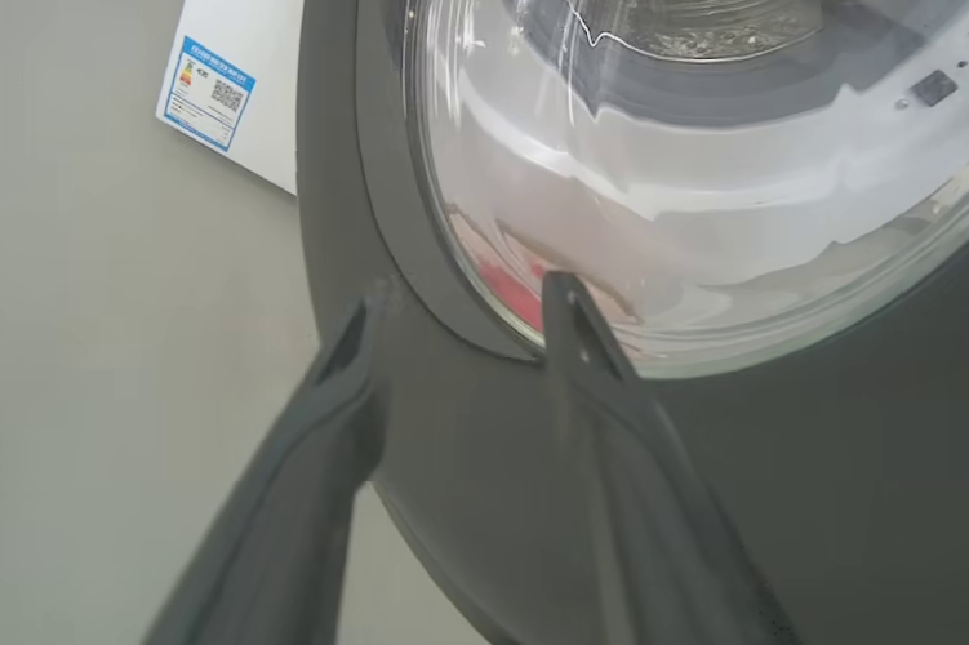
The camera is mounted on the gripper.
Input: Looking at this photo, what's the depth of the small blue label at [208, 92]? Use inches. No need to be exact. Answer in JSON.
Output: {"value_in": 25}
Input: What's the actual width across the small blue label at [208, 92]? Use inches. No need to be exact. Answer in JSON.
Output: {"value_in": 3}
